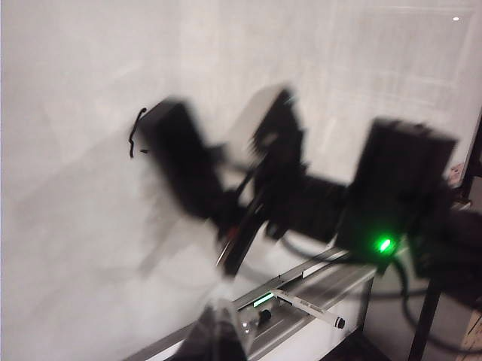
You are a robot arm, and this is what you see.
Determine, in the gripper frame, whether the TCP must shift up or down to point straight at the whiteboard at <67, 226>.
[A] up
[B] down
[B] down
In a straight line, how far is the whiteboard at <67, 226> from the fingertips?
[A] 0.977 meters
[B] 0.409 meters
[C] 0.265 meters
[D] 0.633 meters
[C] 0.265 meters
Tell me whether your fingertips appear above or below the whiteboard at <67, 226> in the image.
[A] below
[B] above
[A] below
